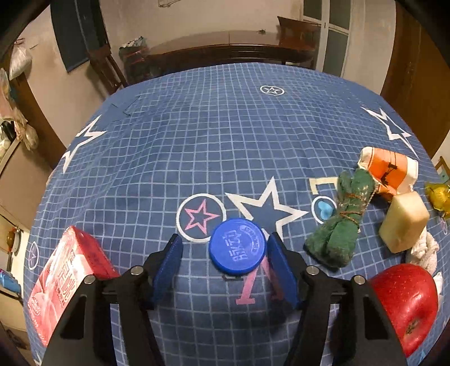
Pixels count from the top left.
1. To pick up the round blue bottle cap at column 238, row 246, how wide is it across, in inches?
1.6
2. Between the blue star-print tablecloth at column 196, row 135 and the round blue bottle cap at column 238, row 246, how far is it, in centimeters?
14.3
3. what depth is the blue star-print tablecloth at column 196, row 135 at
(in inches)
7.9
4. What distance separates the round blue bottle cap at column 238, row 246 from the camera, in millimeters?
115
